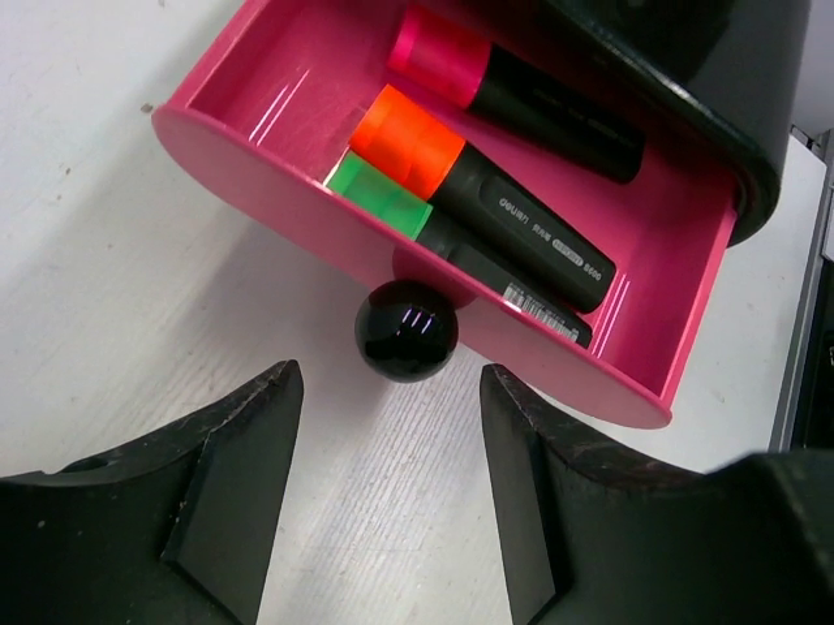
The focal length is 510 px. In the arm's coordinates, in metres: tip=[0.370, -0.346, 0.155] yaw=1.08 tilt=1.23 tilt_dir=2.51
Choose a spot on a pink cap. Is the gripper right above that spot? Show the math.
Pink cap: pixel (450, 52)
Where the gripper would land: (388, 374)
Offset right in the image ≈ 0.015 m
Offset up in the image ≈ 0.111 m
Image right, in the arm's axes = (cos(yaw), sin(yaw)) = (cos(1.08), sin(1.08)) = (0.471, 0.882)
Image up, in the arm's axes = (-sin(yaw), cos(yaw)) = (-0.882, 0.471)
Move = offset right × image right + offset up × image up = 0.015 × (0.471, 0.882) + 0.111 × (-0.882, 0.471) = (-0.091, 0.066) m
Goal = tip + move = (0.370, -0.346) + (-0.091, 0.066) = (0.279, -0.280) m
Length of the move = √((-0.091)² + 0.066²) = 0.112 m
Lined up (within 0.02 m)? 0.112 ≥ 0.02, so no
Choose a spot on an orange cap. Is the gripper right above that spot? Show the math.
Orange cap: pixel (417, 142)
Where the gripper would land: (388, 374)
Offset right in the image ≈ 0.004 m
Offset up in the image ≈ 0.075 m
Image right, in the arm's axes = (cos(yaw), sin(yaw)) = (cos(1.08), sin(1.08)) = (0.471, 0.882)
Image up, in the arm's axes = (-sin(yaw), cos(yaw)) = (-0.882, 0.471)
Move = offset right × image right + offset up × image up = 0.004 × (0.471, 0.882) + 0.075 × (-0.882, 0.471) = (-0.064, 0.039) m
Goal = tip + move = (0.370, -0.346) + (-0.064, 0.039) = (0.306, -0.307) m
Length of the move = √((-0.064)² + 0.039²) = 0.075 m
Lined up (within 0.02 m)? 0.075 ≥ 0.02, so no
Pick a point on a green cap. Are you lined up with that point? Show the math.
Green cap: pixel (378, 189)
Where the gripper would land: (388, 374)
Offset right in the image ≈ -0.006 m
Offset up in the image ≈ 0.058 m
Image right, in the arm's axes = (cos(yaw), sin(yaw)) = (cos(1.08), sin(1.08)) = (0.471, 0.882)
Image up, in the arm's axes = (-sin(yaw), cos(yaw)) = (-0.882, 0.471)
Move = offset right × image right + offset up × image up = -0.006 × (0.471, 0.882) + 0.058 × (-0.882, 0.471) = (-0.054, 0.022) m
Goal = tip + move = (0.370, -0.346) + (-0.054, 0.022) = (0.316, -0.324) m
Length of the move = √((-0.054)² + 0.022²) = 0.058 m
Lined up (within 0.02 m)? 0.058 ≥ 0.02, so no
